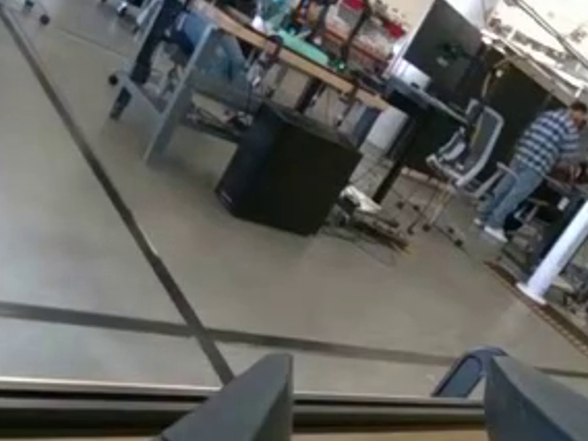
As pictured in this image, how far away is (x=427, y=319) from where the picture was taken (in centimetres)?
363.4

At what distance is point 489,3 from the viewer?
5.064 m

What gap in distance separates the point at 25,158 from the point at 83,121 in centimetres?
76.8

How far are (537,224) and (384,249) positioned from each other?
1.643 metres

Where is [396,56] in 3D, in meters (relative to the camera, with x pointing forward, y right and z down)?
(4.182, 0.637, -0.999)

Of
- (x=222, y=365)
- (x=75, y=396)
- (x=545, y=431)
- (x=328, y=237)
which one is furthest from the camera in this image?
(x=328, y=237)

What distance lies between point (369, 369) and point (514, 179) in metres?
2.922

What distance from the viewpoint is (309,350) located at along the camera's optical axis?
2.666 meters

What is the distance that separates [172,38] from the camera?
164.82 inches

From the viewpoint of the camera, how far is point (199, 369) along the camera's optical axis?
2.224 metres

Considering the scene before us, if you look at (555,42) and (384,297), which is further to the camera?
(555,42)

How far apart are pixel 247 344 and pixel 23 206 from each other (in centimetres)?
100.7

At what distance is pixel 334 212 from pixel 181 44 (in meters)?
1.381

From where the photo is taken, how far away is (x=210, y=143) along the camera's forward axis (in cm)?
450.9

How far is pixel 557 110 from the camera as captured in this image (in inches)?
197.24

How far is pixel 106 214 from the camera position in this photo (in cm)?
290.6

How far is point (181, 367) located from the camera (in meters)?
2.183

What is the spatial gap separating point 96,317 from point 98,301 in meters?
0.106

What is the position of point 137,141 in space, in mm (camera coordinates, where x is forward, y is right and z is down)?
(3885, -871, -434)

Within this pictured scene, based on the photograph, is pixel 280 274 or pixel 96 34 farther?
pixel 96 34

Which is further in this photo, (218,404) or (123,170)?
(123,170)

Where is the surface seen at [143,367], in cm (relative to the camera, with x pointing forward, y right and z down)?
(209.0, -46.4, 45.9)

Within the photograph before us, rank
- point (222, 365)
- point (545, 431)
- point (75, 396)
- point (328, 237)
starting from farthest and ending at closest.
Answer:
point (328, 237), point (222, 365), point (75, 396), point (545, 431)
